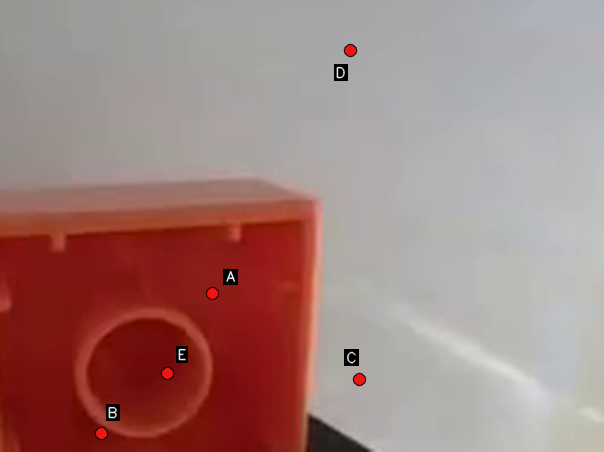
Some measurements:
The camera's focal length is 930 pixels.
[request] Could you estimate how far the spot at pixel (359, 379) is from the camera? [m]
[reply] 0.150
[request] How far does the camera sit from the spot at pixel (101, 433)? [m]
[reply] 0.083
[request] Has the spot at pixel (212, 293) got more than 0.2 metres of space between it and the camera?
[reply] no
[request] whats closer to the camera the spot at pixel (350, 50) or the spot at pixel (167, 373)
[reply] spot at pixel (167, 373)
